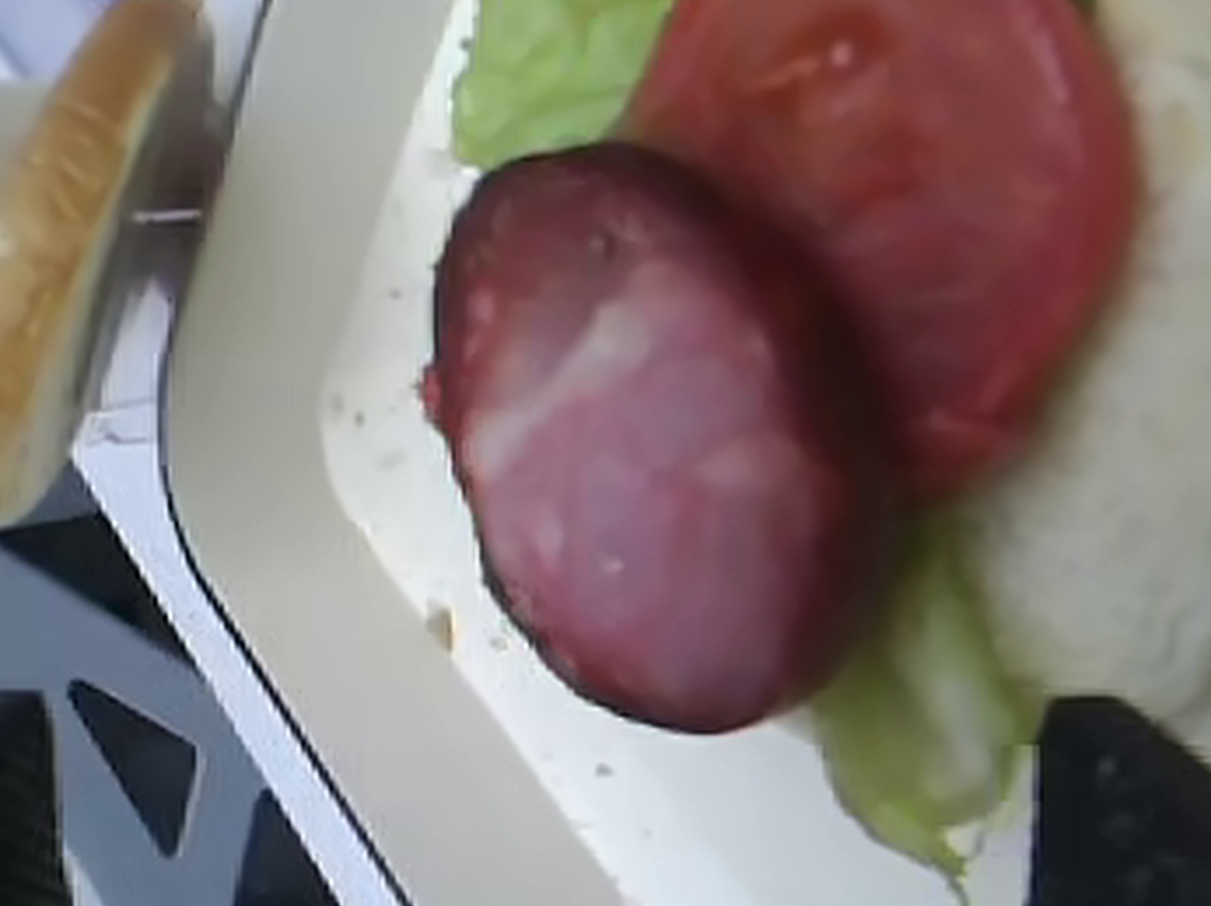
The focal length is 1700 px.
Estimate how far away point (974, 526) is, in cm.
16.7
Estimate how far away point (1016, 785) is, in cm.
18.3
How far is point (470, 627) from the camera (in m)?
0.26
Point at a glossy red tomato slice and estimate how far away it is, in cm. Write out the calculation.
Location: (929, 152)
Edge pixels: (800, 244), (1087, 21)
Span in the image = √((1087 − 800)² + (244 − 21)²) = 363 px
Physical span ≈ 3.1 cm
Distance from the camera = focal length × physical span ÷ span in the image = 1700 × 3.1 ÷ 363 = 14.5 cm
